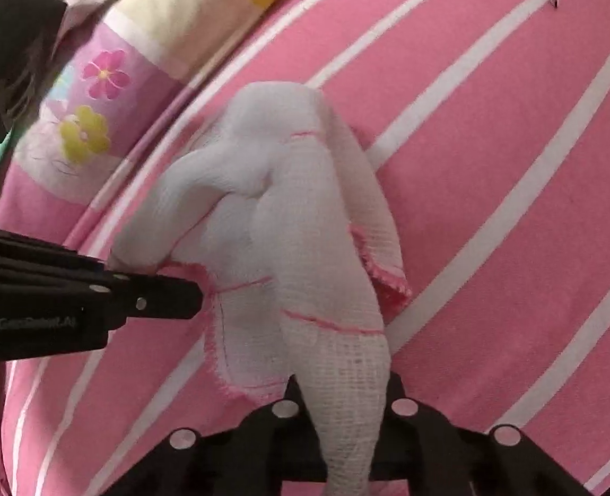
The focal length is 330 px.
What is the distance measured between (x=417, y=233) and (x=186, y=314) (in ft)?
0.367

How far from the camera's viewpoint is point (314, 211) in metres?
0.077

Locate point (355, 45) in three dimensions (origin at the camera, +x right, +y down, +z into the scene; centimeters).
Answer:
(2.6, -12.1, 16.6)

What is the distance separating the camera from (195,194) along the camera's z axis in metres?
0.111

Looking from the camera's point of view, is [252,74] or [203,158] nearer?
[203,158]

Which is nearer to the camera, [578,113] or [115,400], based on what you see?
[578,113]

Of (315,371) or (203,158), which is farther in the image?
(203,158)

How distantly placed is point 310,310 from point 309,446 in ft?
0.110

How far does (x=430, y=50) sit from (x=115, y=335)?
261 mm

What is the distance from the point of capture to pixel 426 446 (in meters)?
0.058

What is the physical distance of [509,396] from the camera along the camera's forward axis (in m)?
0.104

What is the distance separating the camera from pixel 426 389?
0.118 m

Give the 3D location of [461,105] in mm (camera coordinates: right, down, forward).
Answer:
(73, -71, 135)

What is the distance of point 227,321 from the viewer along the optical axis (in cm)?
15.3

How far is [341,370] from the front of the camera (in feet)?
0.214

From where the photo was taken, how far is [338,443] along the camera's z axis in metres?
0.061

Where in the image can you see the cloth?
(289, 224)

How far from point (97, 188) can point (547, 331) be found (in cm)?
28.5
